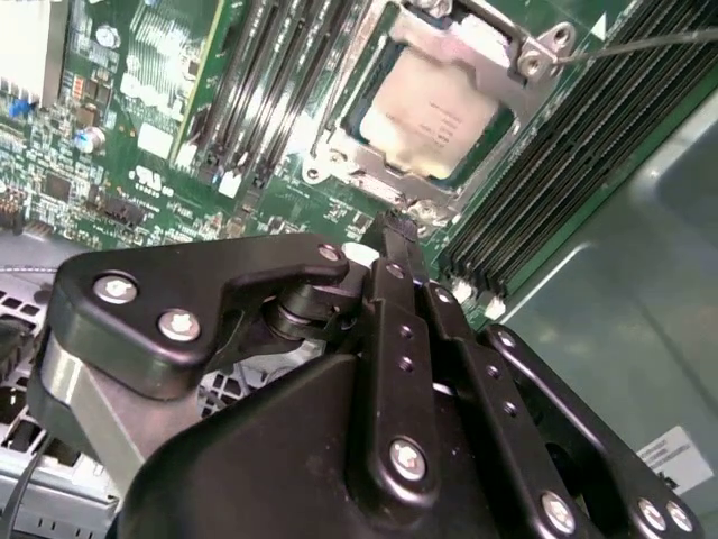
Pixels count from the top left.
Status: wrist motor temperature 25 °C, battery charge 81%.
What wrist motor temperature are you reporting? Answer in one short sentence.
My wrist motor temperature is 25 °C.
How far is the point at (670, 165) away from the spot at (494, 45)? Use mm.
approximately 92 millimetres
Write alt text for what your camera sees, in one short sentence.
A robotic hand reaches over a circuit board with a chip in a metal-framed socket and rows of long slots.
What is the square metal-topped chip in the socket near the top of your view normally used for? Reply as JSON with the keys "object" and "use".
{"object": "processor (CPU)", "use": "running a computer's instructions and calculations"}
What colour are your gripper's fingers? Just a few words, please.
Mostly black
